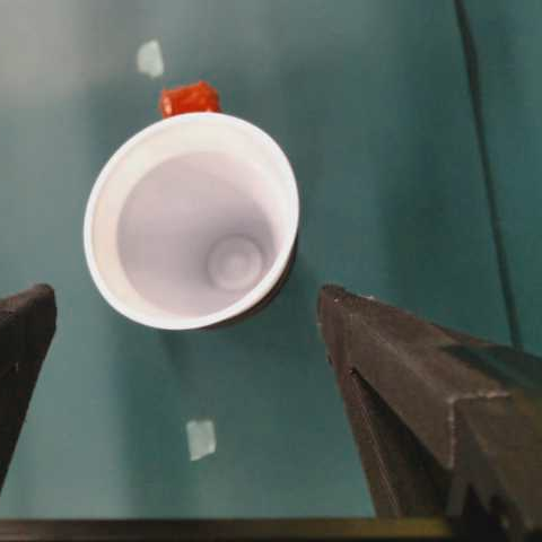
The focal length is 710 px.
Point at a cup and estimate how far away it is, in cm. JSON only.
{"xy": [191, 220], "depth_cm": 29.9}
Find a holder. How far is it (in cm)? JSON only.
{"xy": [189, 99], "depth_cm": 26.8}
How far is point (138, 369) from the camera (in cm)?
32.6
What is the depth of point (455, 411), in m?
0.067
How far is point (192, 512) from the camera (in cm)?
32.2
